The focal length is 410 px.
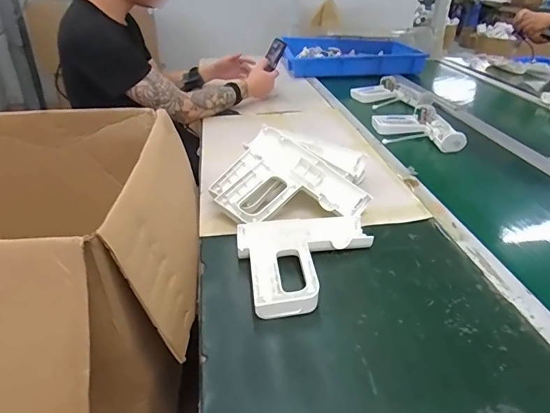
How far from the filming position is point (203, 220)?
70.7cm

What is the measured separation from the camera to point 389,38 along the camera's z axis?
6.416ft

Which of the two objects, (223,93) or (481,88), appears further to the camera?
(481,88)

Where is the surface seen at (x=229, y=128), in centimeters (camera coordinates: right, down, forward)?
(-12.7, -21.8, 115.3)

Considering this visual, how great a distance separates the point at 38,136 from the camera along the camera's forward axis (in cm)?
77.8

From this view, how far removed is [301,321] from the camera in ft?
1.709

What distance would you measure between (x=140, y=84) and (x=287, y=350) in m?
0.877

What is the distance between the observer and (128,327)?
477 mm

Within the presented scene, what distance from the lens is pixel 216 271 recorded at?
0.602 m

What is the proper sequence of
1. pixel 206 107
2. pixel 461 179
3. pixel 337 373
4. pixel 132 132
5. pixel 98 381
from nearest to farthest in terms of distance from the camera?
pixel 337 373 → pixel 98 381 → pixel 132 132 → pixel 461 179 → pixel 206 107

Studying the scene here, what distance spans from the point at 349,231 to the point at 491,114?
6.592 feet

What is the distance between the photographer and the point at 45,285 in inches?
16.09

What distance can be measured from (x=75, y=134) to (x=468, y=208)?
89.8 centimetres

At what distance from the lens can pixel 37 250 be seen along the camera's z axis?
40.3cm

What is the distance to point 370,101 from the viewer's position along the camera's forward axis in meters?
1.354

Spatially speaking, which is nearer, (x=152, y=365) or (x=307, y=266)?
(x=152, y=365)

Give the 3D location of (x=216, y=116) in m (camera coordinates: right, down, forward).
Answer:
(-0.172, -0.267, 1.227)

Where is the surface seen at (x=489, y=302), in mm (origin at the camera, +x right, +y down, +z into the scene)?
(284, 127, 549)

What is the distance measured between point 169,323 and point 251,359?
117mm

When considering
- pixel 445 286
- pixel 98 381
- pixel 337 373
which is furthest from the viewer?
pixel 445 286

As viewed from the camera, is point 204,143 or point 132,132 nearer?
point 132,132

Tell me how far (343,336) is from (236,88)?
96.8 cm

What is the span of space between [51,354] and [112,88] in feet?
3.983
